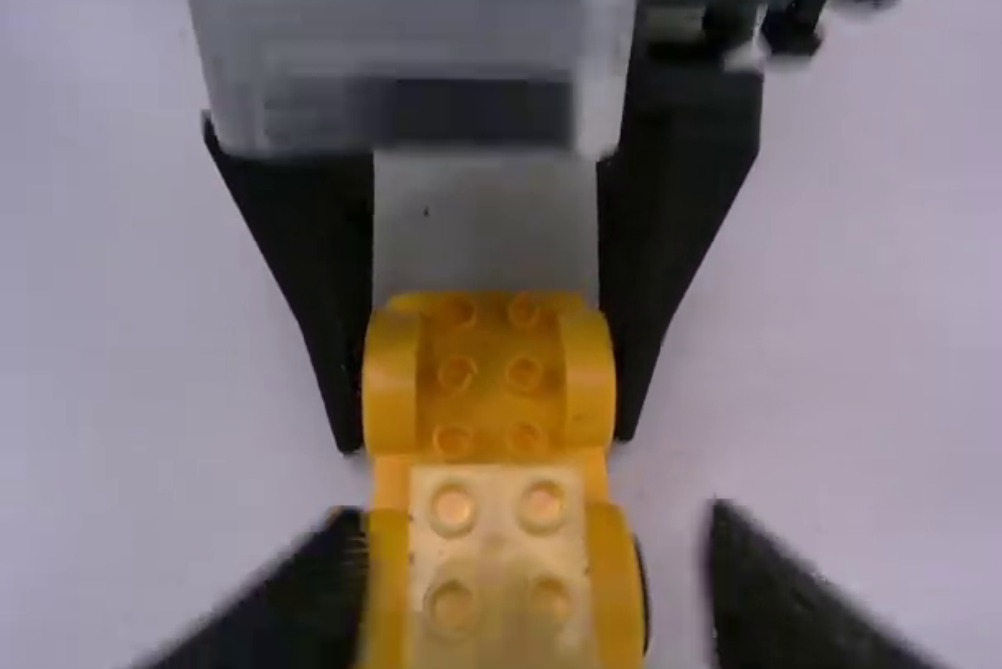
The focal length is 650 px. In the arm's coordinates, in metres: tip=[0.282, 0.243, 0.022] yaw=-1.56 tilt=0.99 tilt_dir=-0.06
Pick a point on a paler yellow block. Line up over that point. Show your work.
Paler yellow block: pixel (504, 587)
Spot straight below the gripper: (522, 564)
Offset right in the image ≈ -0.003 m
Offset up in the image ≈ -0.004 m
Image right, in the arm's axes = (cos(yaw), sin(yaw)) = (cos(-1.56), sin(-1.56)) = (0.011, -1.000)
Image up, in the arm's axes = (-sin(yaw), cos(yaw)) = (1.000, 0.011)
Move = offset right * image right + offset up * image up = -0.003 * (0.011, -1.000) + (-0.004) * (1.000, 0.011) = (-0.004, 0.003) m
Goal = tip + move = (0.282, 0.243) + (-0.004, 0.003) = (0.278, 0.246) m
Length of the move = sqrt((-0.004)^2 + 0.003^2) = 0.005 m
Lined up to begin with (within 0.02 m)? 0.005 < 0.02, so yes
